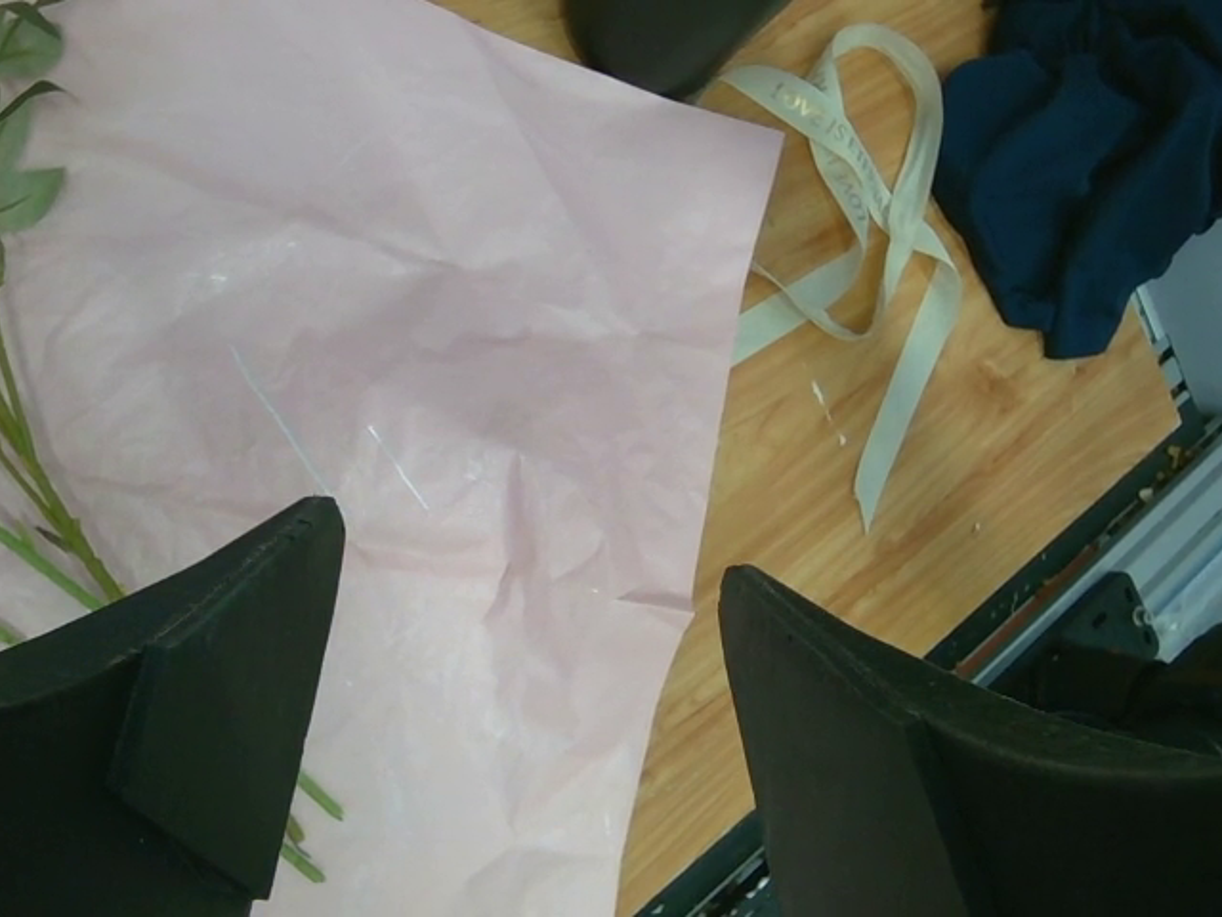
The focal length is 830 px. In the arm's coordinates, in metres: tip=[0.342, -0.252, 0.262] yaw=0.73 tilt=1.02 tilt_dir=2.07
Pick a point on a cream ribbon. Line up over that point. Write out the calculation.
Cream ribbon: pixel (802, 100)
Going straight down, the gripper lands at: (334, 554)
Offset right in the image ≈ 0.252 m
Offset up in the image ≈ 0.266 m
Image right, in the arm's axes = (cos(yaw), sin(yaw)) = (cos(0.73), sin(0.73)) = (0.745, 0.667)
Image up, in the arm's axes = (-sin(yaw), cos(yaw)) = (-0.667, 0.745)
Move = offset right * image right + offset up * image up = 0.252 * (0.745, 0.667) + 0.266 * (-0.667, 0.745) = (0.010, 0.366) m
New position = tip + move = (0.342, -0.252) + (0.010, 0.366) = (0.352, 0.114) m
Distance to move = sqrt(0.010^2 + 0.366^2) = 0.366 m
Lined up before the move (within 0.02 m)? 0.366 >= 0.02, so no
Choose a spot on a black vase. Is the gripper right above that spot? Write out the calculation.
Black vase: pixel (657, 42)
Going straight down, the gripper lands at: (334, 554)
Offset right in the image ≈ 0.136 m
Offset up in the image ≈ 0.251 m
Image right, in the arm's axes = (cos(yaw), sin(yaw)) = (cos(0.73), sin(0.73)) = (0.745, 0.667)
Image up, in the arm's axes = (-sin(yaw), cos(yaw)) = (-0.667, 0.745)
Move = offset right * image right + offset up * image up = 0.136 * (0.745, 0.667) + 0.251 * (-0.667, 0.745) = (-0.066, 0.278) m
New position = tip + move = (0.342, -0.252) + (-0.066, 0.278) = (0.276, 0.026) m
Distance to move = sqrt((-0.066)^2 + 0.278^2) = 0.286 m
Lined up (within 0.02 m)? 0.286 >= 0.02, so no
